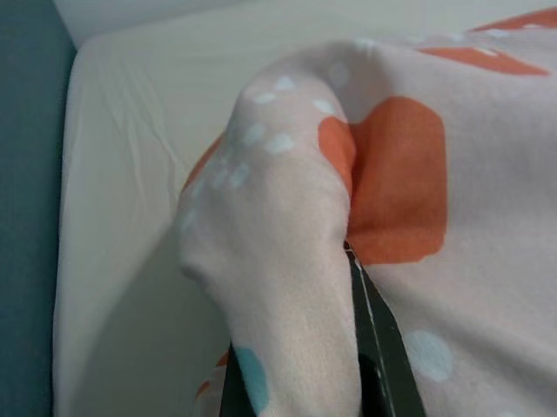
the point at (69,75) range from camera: 0.589m.
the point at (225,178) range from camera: 0.101m.
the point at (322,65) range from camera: 0.125m.
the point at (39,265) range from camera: 0.327m.
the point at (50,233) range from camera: 0.361m.
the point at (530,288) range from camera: 0.091m.
